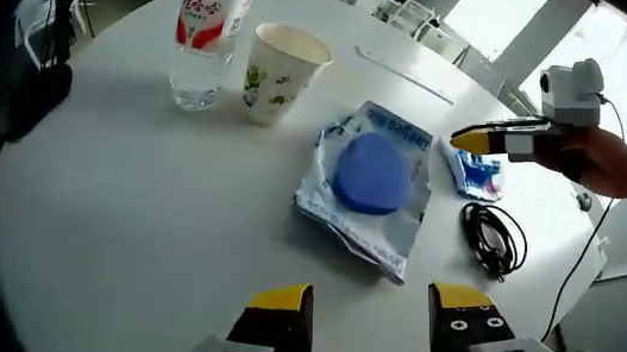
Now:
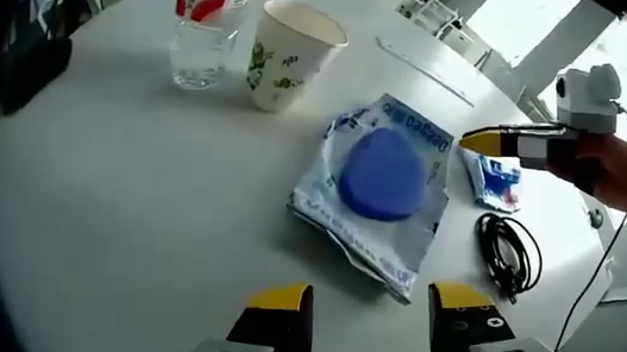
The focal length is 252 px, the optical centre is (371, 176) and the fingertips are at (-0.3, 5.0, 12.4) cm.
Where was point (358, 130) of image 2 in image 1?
[345, 136]
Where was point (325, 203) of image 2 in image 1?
[323, 202]
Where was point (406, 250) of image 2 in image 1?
[396, 239]
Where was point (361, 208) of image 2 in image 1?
[353, 205]
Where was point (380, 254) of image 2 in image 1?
[374, 242]
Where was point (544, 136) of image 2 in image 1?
[530, 132]
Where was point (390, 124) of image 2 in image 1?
[374, 128]
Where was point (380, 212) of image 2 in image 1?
[371, 207]
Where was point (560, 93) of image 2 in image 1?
[544, 88]
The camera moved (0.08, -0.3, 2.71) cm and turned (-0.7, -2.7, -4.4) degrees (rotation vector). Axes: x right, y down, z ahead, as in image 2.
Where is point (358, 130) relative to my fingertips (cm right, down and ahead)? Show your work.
In image 1: (345, 136)
Lens distortion: small
Corrected for the turn = (345, 136) rotated by (0.7, 2.7, 4.4) degrees = (360, 132)
Disparity in x = 360 - 358 = 2 px, too small to triangulate
Depth by eye ≈ 23.5 cm
Right of the camera = (x - centre x) · depth / focal length = (358 - 371) · 23.5 / 252 = -1.2 cm
Down from the camera = (y - centre y) · depth / focal length = (130 - 176) · 23.5 / 252 = -4.3 cm
From the fingertips = (right, down, depth) - fingertips = (-1.2, -4.3, 23.5) - (-0.3, 5.0, 12.4) = (-0.9, -9.3, 11.1) cm
Would closing now pinch that exact spot? no
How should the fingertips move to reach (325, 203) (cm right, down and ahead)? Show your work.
In image 1: (323, 202)
Lens distortion: small
Corrected for the turn = (323, 202) rotated by (0.7, 2.7, 4.4) degrees = (334, 195)
Disparity in x = 334 - 325 = 9 px, too small to triangulate
Depth by eye ≈ 16.2 cm
Right of the camera = (x - centre x) · depth / focal length = (325 - 371) · 16.2 / 252 = -3.0 cm
Down from the camera = (y - centre y) · depth / focal length = (203 - 176) · 16.2 / 252 = 1.7 cm
From the fingertips = (right, down, depth) - fingertips = (-3.0, 1.7, 16.2) - (-0.3, 5.0, 12.4) = (-2.7, -3.3, 3.8) cm
Would closing now pinch that exact spot? no
